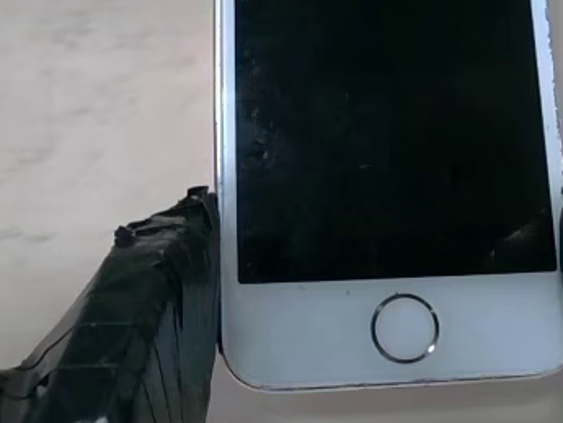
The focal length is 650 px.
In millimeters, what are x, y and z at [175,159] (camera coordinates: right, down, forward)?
(-19, -9, 115)

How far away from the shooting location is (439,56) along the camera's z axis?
10.2 centimetres

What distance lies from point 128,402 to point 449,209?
5.8cm

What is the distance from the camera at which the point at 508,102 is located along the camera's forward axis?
0.10m

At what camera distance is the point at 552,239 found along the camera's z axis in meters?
0.10

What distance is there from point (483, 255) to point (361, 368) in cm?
2.5

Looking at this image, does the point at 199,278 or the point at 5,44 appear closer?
the point at 199,278

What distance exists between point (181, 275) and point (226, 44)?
0.04 m

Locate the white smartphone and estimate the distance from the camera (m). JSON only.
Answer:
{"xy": [390, 92], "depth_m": 0.102}

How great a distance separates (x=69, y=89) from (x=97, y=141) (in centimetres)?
1.1

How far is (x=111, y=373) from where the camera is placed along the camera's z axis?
0.06m

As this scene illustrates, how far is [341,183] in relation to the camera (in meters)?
0.10

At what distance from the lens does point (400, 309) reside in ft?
0.32

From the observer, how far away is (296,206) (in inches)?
3.96

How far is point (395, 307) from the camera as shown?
98 millimetres

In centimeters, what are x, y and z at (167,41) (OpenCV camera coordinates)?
(-2.1, -3.1, 11.8)
